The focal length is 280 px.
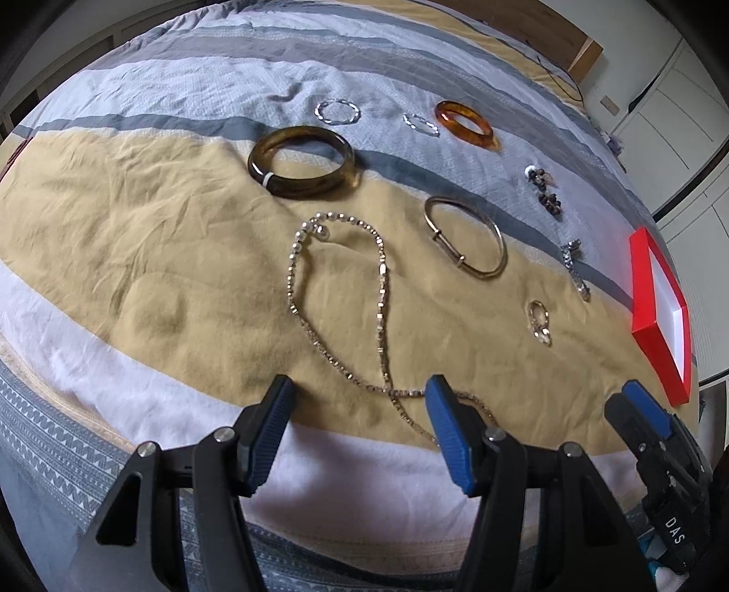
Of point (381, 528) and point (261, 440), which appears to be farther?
point (381, 528)

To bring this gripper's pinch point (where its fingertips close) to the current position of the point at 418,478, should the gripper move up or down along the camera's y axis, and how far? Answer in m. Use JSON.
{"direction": "down", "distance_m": 0.046}

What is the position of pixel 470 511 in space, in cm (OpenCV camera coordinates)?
(5.7, 10.7, 10.9)

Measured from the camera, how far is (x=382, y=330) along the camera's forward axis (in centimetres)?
13.6

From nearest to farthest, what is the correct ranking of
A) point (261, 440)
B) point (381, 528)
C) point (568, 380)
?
point (261, 440)
point (381, 528)
point (568, 380)

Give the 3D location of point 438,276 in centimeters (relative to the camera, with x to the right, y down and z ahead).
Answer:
(4.4, -1.7, 15.5)

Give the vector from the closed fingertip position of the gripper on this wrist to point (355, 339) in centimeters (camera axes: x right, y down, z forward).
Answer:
(-0.2, -1.9, 0.2)

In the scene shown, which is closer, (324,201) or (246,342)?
(246,342)

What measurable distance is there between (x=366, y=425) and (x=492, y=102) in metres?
0.477

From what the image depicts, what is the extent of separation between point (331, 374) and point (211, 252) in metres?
0.088

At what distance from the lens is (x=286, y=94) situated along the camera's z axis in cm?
20.5

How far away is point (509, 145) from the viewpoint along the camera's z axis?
0.876 feet

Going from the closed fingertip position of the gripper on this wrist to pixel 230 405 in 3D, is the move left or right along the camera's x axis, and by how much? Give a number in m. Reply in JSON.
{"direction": "left", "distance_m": 0.057}

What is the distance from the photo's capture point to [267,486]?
0.095 metres

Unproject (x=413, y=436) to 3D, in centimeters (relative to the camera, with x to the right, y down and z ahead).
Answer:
(2.5, 6.2, 12.1)

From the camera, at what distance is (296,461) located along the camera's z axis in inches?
4.10

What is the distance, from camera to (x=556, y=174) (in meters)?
0.272

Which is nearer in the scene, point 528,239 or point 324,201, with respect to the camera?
point 324,201

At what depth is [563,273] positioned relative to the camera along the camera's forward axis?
0.202 metres

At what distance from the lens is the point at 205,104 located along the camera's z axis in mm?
182

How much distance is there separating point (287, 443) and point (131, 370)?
87 millimetres

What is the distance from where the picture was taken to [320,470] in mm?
104

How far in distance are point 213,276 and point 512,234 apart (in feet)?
0.697

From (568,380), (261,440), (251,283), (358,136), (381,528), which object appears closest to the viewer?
(261,440)

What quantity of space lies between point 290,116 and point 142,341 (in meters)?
0.202

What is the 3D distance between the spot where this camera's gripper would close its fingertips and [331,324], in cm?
3.0

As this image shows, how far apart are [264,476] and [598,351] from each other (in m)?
0.260
